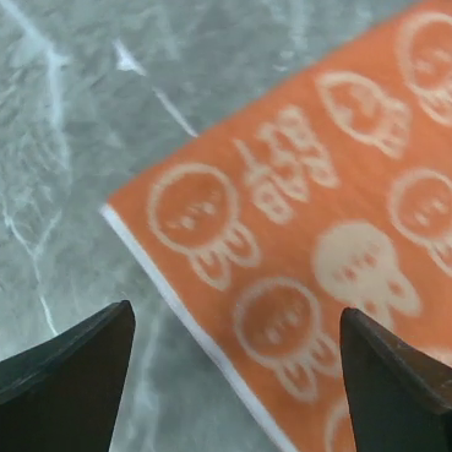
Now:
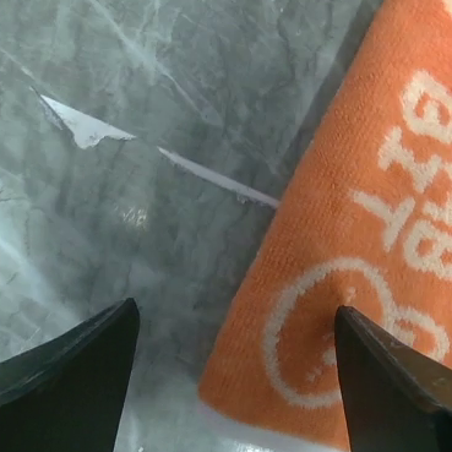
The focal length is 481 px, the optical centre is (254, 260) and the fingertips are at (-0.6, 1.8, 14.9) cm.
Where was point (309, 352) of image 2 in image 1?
[177, 209]
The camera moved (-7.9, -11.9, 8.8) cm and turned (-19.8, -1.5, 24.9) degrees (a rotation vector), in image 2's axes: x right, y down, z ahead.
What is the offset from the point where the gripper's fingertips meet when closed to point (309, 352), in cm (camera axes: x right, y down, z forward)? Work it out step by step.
Match in image 1: (177, 209)
Lens distortion: small
With the camera's turn undone = (177, 209) rotated by (19.8, 1.5, -24.9) degrees = (130, 73)
Disparity in y = 73 - 352 = -279 px
Pixels from centre = 73 - 260 = -187 px
Depth = (focal length * move down - pixels from centre * move ahead) / disparity = (481 * (-11.9) - (-187) * 8.8) / (-279) = (-5723.9 - (-1645.6)) / (-279) = -4078.3 / (-279) = 14.6 cm
Right of the camera = (x - centre x) * depth / focal length = (309 - 254) * 14.6 / 481 = 1.7 cm
Down from the camera = (y - centre y) * depth / focal length = (352 - 260) * 14.6 / 481 = 2.8 cm
From the fingertips = (right, down, depth) - fingertips = (1.7, 2.8, 14.6) - (-0.6, 1.8, 14.9) = (2.3, 1.0, -0.3) cm
Between the fingers? maybe
